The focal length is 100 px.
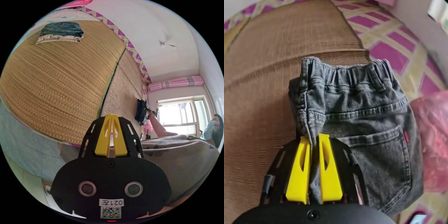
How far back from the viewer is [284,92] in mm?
276

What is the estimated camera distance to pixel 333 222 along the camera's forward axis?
1.24 inches

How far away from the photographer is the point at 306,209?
36mm

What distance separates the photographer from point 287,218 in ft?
0.094

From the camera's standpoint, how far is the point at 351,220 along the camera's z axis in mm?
33

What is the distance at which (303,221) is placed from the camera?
0.030 metres

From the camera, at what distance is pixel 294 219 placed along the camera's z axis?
1.15 inches
